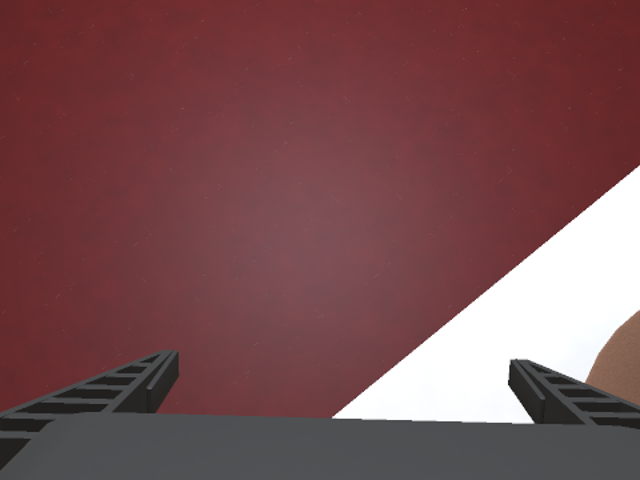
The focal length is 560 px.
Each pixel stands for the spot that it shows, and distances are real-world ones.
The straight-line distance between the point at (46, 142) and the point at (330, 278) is 693 mm.
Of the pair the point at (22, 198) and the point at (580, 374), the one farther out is the point at (22, 198).
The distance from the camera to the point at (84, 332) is 1103 mm.
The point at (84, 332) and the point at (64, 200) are 291 mm apart.
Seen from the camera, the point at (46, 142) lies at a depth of 1240 mm.
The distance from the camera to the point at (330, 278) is 1150 mm.
